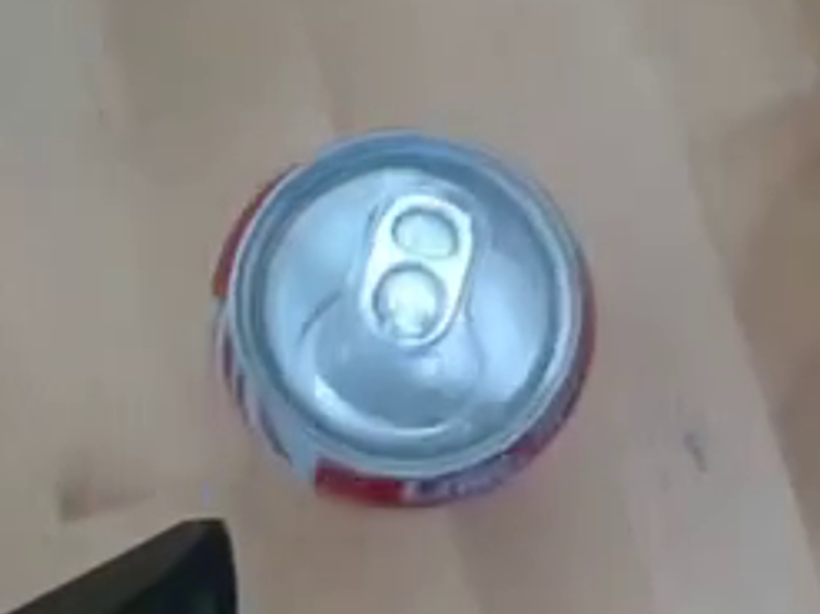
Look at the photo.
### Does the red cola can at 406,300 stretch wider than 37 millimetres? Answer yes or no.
yes

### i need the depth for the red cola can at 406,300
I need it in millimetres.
159 millimetres

